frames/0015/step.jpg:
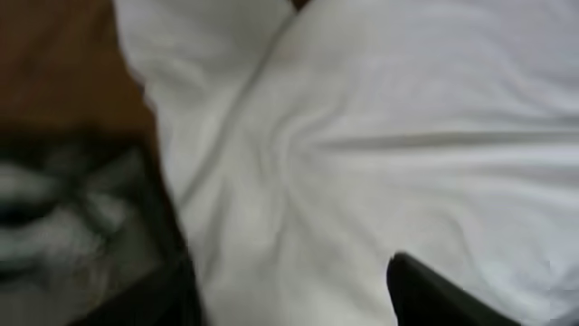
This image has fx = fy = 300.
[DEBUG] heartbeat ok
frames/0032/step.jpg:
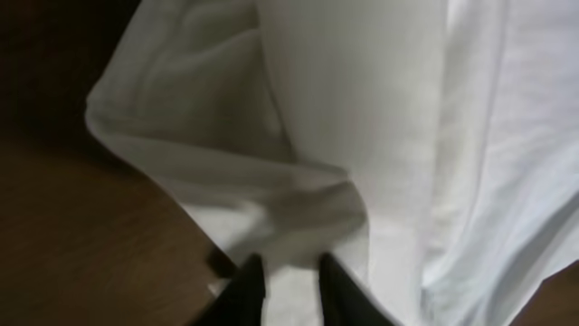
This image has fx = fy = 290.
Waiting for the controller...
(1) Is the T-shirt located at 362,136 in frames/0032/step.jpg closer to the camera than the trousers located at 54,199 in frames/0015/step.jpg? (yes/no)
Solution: Yes
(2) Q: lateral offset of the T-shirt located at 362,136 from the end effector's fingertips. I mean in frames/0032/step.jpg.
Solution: 31mm to the right
